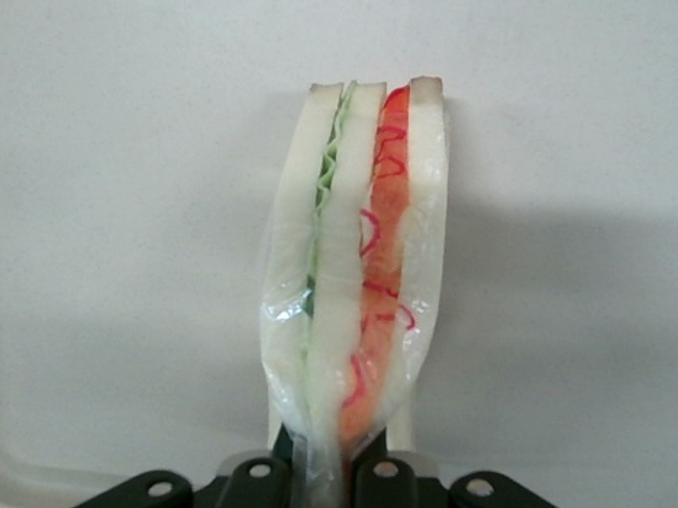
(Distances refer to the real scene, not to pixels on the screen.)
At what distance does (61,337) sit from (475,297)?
0.180 meters

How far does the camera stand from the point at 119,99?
22.4 cm

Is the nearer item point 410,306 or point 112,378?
point 410,306

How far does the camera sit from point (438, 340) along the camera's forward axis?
0.236m

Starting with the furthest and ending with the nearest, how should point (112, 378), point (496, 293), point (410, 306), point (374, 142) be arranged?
point (112, 378) → point (496, 293) → point (374, 142) → point (410, 306)

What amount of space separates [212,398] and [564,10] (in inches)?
8.42

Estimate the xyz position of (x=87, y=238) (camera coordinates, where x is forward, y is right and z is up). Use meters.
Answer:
(0.241, -0.104, 0.007)

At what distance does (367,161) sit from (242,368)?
0.434ft

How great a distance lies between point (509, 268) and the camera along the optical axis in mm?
224

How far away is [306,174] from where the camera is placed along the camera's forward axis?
0.152 meters

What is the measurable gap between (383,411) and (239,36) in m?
0.154

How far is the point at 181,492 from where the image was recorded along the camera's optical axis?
0.370ft

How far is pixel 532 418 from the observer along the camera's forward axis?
0.240 metres

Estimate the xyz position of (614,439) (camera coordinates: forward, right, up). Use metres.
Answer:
(0.238, 0.121, -0.082)

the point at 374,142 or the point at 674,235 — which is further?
the point at 674,235

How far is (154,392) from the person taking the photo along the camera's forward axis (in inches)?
10.13

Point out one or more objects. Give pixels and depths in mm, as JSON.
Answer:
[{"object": "sandwich", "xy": [357, 268], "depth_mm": 133}, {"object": "tray", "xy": [639, 181], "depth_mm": 209}]

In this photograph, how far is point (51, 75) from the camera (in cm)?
22.5
